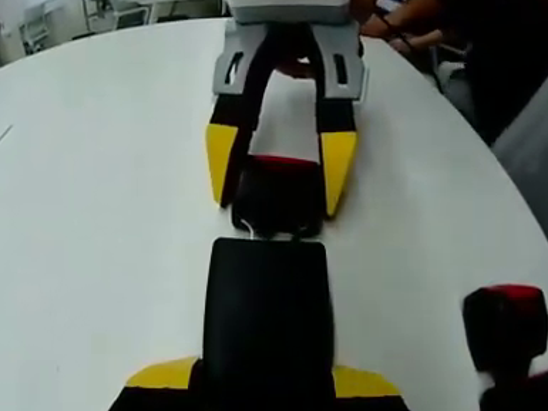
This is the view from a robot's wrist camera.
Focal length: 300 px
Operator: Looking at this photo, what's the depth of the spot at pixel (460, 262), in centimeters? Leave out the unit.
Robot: 16.7
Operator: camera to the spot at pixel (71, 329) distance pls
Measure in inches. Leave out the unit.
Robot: 4.8
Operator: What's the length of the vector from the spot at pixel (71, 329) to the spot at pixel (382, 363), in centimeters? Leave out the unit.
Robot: 16.1
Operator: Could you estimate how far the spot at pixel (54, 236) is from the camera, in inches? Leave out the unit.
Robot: 6.4
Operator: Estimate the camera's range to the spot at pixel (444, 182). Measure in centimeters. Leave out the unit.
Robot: 21.9
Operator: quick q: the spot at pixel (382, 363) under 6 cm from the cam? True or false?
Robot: false
